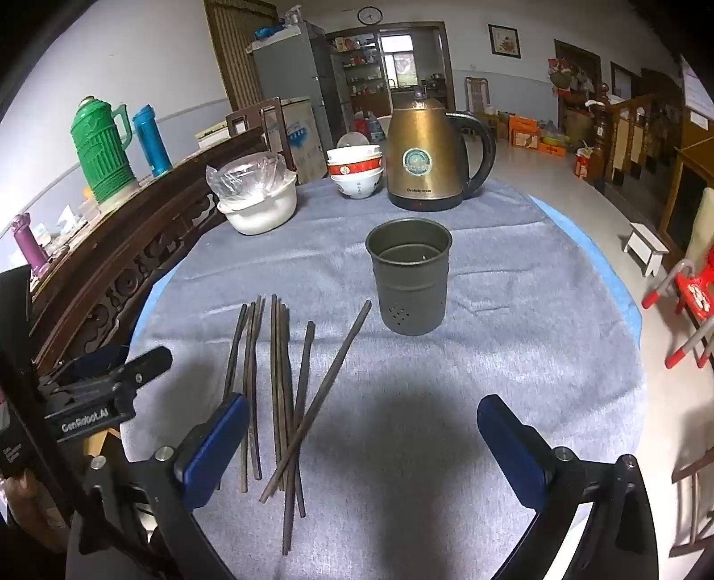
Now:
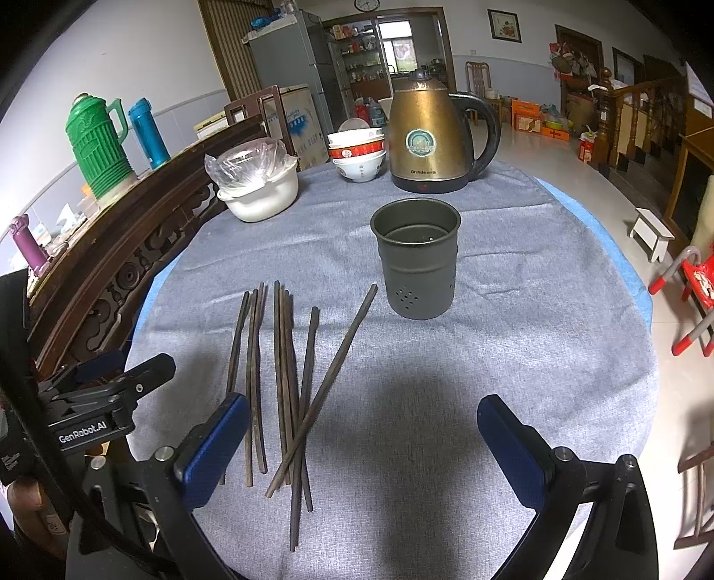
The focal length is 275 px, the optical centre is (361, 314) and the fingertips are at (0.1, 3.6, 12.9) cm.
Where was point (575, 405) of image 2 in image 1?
[562, 418]
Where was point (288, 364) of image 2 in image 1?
[284, 375]
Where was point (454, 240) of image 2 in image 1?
[446, 260]
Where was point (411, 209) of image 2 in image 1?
[404, 229]
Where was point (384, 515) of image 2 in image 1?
[374, 522]
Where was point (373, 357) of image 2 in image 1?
[366, 370]
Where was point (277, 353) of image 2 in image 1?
[273, 364]
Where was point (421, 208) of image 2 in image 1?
[415, 228]
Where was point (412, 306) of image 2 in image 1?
[404, 323]
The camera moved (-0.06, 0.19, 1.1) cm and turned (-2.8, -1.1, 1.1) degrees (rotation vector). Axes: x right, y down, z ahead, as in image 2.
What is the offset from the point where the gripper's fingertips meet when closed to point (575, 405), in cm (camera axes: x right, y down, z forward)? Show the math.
In image 1: (562, 418)
Lens distortion: too large to triangulate
Estimated depth ≈ 18.3 cm
Right of the camera ≈ 19.5 cm
Down from the camera ≈ 8.3 cm
From the fingertips = (right, down, depth) − fingertips = (19.5, 8.3, 18.3) − (0.1, 3.6, 12.9) = (19.4, 4.7, 5.4) cm
Is that point where the fingertips would close? no
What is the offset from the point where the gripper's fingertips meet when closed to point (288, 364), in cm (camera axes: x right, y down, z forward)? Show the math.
In image 1: (284, 375)
Lens distortion: small
Without the rotation = (284, 375) rotated by (2.8, 1.1, -1.1) degrees = (291, 362)
Disparity in x = 291 − 288 = 3 px, too small to triangulate
Estimated depth ≈ 26.9 cm
Right of the camera ≈ -7.3 cm
Down from the camera ≈ 5.1 cm
From the fingertips = (right, down, depth) − fingertips = (-7.3, 5.1, 26.9) − (0.1, 3.6, 12.9) = (-7.4, 1.5, 14.0) cm
Is that point where the fingertips would close? no
